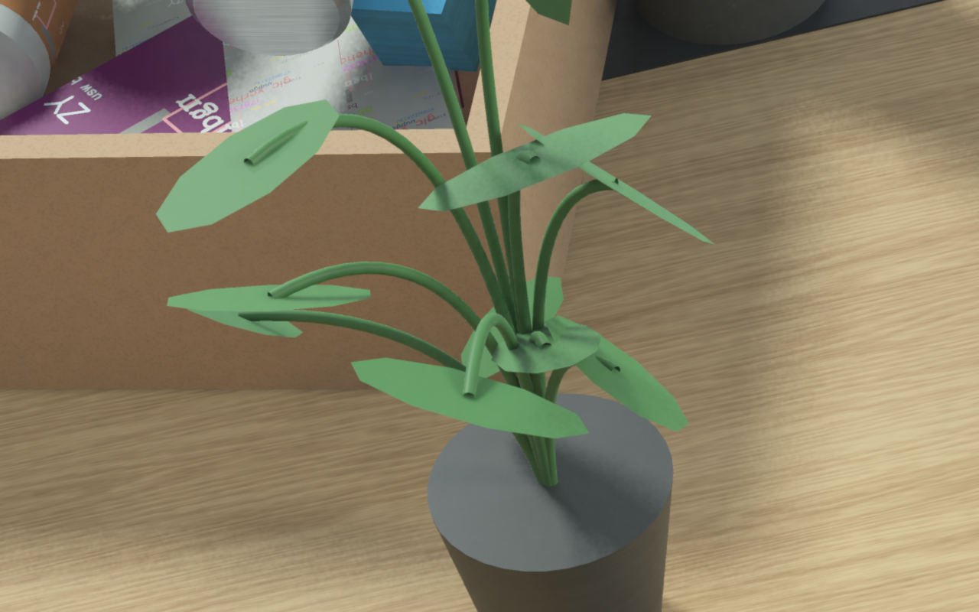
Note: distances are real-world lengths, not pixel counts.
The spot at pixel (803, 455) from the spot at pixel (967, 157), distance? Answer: Best guess: 0.18 m.
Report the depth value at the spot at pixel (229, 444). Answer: The camera is 1.28 m from the spot at pixel (229, 444).
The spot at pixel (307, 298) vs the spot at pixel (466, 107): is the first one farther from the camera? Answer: No
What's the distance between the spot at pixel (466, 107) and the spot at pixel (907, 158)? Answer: About 0.19 m apart.
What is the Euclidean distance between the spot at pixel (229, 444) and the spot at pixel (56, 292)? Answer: Straight line: 0.09 m.
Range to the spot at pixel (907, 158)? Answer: Looks like 1.34 m.
